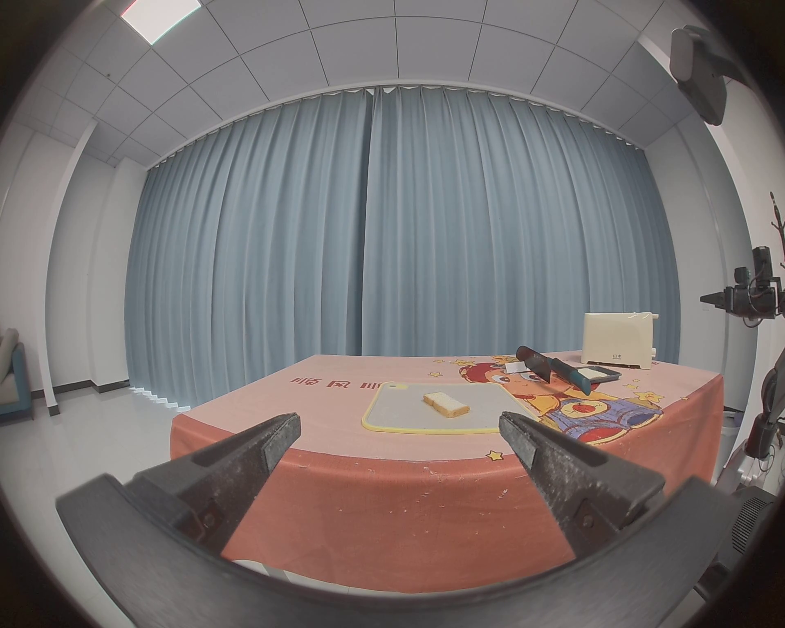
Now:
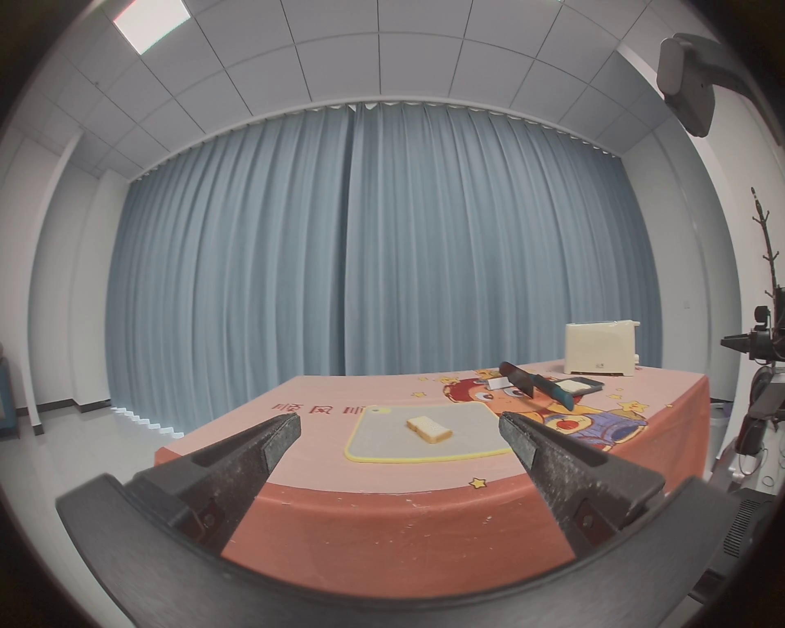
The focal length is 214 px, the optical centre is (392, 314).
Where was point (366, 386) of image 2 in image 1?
[383, 365]
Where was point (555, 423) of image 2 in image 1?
[570, 407]
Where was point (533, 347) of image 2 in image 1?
[550, 337]
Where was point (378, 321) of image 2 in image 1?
[396, 305]
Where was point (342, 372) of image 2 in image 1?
[359, 353]
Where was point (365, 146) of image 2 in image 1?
[384, 131]
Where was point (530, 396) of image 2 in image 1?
[547, 381]
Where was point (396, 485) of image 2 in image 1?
[413, 453]
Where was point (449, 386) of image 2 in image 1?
[465, 369]
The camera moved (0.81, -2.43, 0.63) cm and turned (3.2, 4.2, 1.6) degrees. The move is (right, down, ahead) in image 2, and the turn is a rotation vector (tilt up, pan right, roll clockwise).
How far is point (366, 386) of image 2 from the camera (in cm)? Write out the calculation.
Same point in image 1: (383, 365)
Lens distortion: small
Corrected for the turn = (383, 365) rotated by (-3.2, -4.2, -1.6) degrees = (369, 379)
Shift in y = 379 - 386 = -7 px, too small to triangulate
Estimated depth ≈ 63.1 cm
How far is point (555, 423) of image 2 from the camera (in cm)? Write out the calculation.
Same point in image 1: (570, 407)
Lens distortion: too large to triangulate
Estimated depth ≈ 28.9 cm
